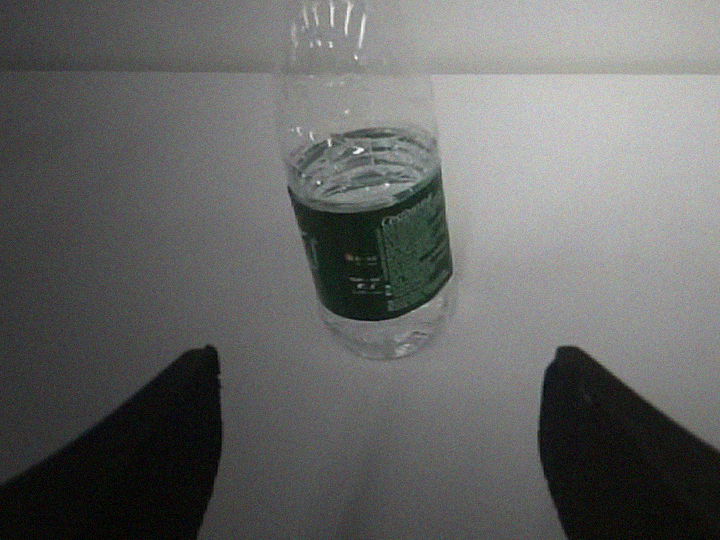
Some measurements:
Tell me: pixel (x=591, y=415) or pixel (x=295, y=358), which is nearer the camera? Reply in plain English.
Pixel (x=591, y=415) sits closer.
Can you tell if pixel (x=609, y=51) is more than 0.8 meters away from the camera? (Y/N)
N
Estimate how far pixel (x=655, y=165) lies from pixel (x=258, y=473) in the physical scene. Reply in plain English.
The distance is about 0.272 meters.
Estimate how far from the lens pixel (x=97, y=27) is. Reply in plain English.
It's roughly 0.564 meters from the lens.
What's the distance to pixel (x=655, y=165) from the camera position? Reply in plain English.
0.357 meters from the camera.
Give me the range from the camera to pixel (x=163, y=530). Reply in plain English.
0.097 meters.
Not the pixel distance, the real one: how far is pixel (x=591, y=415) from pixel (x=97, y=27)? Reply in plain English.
About 0.588 meters.
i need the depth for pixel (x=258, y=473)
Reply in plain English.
Pixel (x=258, y=473) sits about 0.239 meters away.
